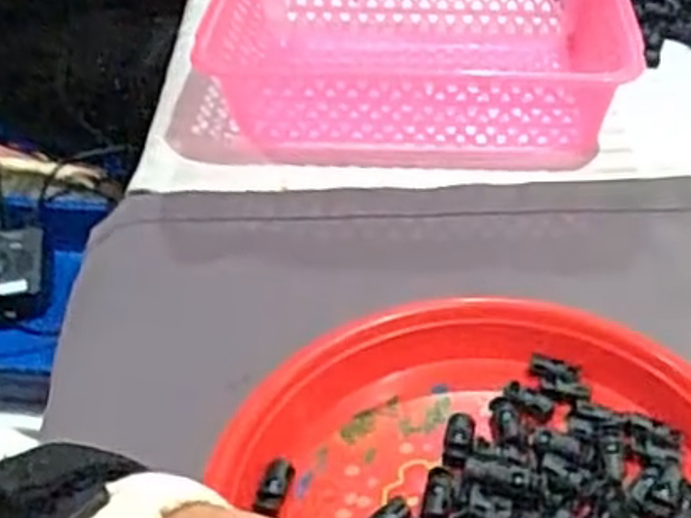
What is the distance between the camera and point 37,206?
1.111 m

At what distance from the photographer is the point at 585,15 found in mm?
785

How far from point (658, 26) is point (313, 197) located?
0.370m

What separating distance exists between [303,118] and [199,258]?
0.131m

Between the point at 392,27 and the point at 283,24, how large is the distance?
0.093m

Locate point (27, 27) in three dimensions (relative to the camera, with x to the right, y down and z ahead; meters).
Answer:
(-0.341, -0.253, 1.077)

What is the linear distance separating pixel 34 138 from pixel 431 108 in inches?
25.41

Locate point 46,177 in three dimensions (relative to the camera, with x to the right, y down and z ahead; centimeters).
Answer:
(-33.0, -9.5, 112.4)

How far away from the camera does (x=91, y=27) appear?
1057 mm

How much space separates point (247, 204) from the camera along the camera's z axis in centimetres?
65.3

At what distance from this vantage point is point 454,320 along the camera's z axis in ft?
1.743

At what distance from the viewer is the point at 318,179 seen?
2.206ft

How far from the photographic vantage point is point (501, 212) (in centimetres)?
63.8

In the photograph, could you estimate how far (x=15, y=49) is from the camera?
1098mm

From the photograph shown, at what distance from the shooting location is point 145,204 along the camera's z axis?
0.657 m

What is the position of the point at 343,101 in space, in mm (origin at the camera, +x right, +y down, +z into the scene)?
(0, -109, 668)
